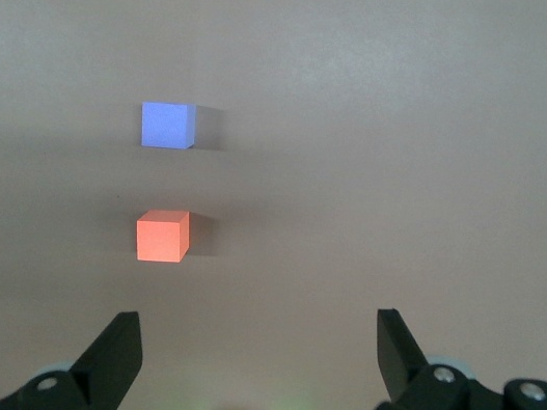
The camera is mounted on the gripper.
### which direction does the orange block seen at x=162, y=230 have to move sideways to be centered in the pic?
right

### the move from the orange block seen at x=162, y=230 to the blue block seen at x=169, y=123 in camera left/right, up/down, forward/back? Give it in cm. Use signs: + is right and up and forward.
(1.9, 15.1, -3.0)

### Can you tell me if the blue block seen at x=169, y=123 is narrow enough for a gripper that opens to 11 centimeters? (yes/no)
Yes.

